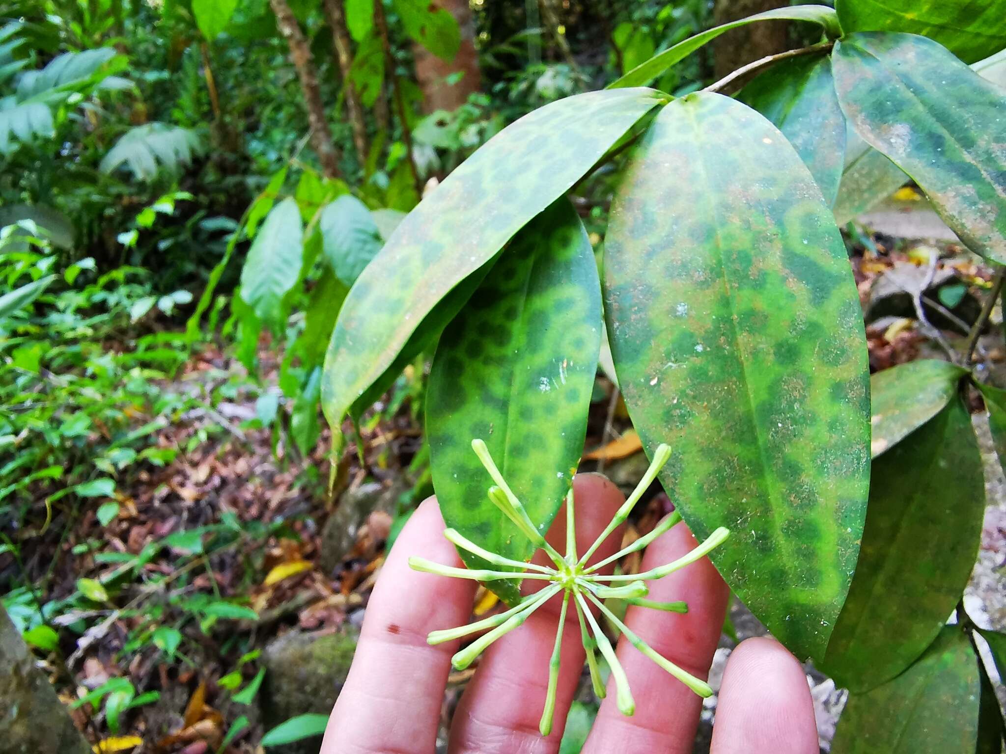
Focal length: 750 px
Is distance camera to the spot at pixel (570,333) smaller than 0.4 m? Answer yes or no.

yes

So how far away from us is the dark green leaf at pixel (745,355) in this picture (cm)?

Approximately 14.1 cm.

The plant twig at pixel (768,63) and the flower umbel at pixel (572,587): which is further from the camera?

My answer is the plant twig.

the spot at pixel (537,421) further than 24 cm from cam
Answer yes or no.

no

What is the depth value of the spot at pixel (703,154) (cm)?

15.1 cm or so.

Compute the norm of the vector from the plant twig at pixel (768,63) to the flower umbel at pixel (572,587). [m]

Approximately 0.129 m.

